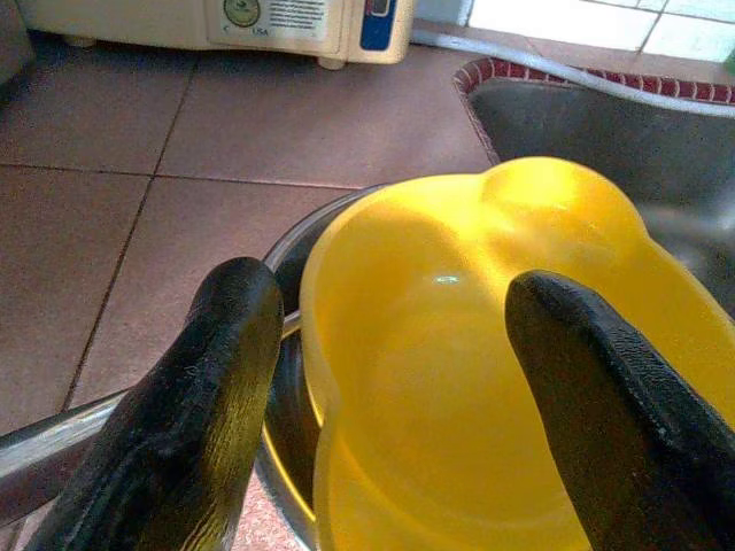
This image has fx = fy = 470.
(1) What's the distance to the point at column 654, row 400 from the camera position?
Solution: 6.2 cm.
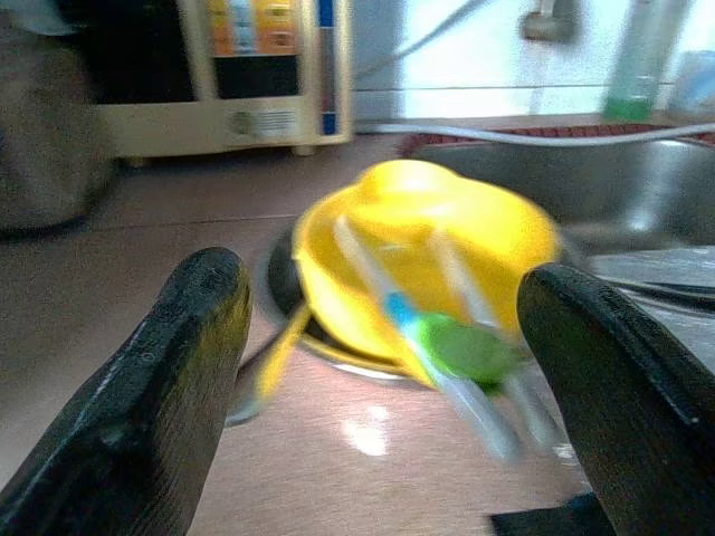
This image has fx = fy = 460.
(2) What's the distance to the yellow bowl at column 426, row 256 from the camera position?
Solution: 24.7 cm.
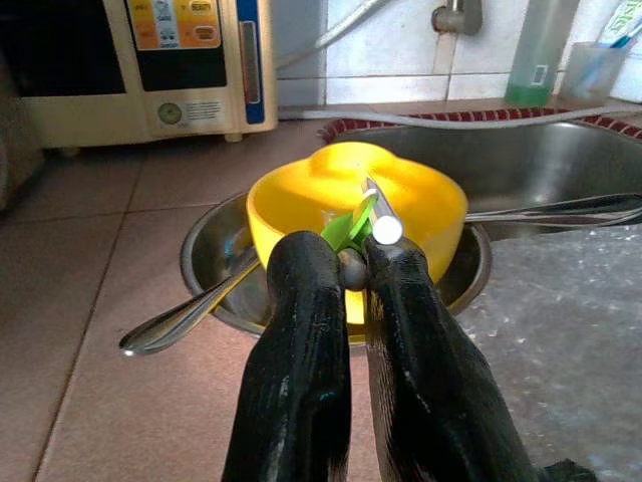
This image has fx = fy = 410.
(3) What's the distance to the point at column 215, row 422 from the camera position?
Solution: 16.6 cm.
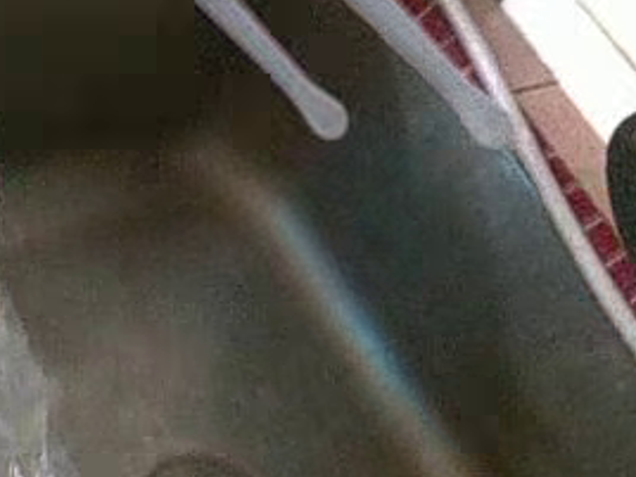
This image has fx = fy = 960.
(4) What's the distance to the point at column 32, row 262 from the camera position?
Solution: 44.8 cm.
